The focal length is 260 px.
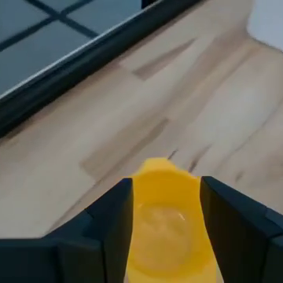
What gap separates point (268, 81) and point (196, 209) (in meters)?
0.203

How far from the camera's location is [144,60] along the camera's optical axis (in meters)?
0.316

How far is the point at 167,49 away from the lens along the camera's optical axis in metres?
0.331

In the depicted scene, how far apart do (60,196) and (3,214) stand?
44mm

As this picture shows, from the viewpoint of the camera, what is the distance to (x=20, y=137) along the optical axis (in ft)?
0.792

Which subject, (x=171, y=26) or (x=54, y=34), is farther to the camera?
(x=54, y=34)

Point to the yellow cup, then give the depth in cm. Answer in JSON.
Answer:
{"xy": [166, 228], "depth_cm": 17.7}

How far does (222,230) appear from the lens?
3.26 inches

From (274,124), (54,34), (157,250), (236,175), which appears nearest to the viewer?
(157,250)

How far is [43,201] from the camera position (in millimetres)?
204

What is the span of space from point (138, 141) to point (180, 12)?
24.3 centimetres

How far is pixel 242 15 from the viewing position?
386 millimetres

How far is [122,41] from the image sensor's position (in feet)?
1.033

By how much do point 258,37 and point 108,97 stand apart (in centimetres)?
21.6

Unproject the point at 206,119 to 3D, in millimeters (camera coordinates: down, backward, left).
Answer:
(-22, -261, -67)

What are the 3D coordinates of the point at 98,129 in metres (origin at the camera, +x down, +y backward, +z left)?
(-0.012, -0.250, 0.042)

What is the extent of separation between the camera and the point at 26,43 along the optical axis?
52.49 inches

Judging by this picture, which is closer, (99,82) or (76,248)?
(76,248)
